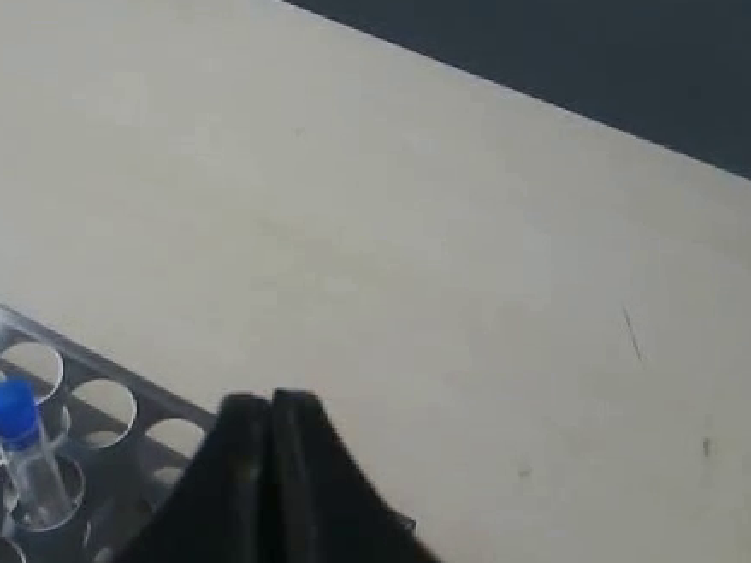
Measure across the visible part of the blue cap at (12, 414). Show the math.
Actual size ~ 1.8 cm
Endpoints: (4, 380), (20, 446)
Apparent size = sqrt((20 - 4)**2 + (446 - 380)**2) = 68 px
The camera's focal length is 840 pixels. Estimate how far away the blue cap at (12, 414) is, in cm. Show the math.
Distance from the camera = focal length * actual size / apparent size = 840 * 1.8 / 68 = 22.2 cm
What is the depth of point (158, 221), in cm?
41.7
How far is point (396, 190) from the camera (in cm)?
44.6
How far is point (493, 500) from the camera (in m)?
0.34
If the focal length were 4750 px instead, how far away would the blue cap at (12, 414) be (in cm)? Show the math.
Distance from the camera = focal length * actual size / apparent size = 4750 * 1.8 / 68 = 125.7 cm
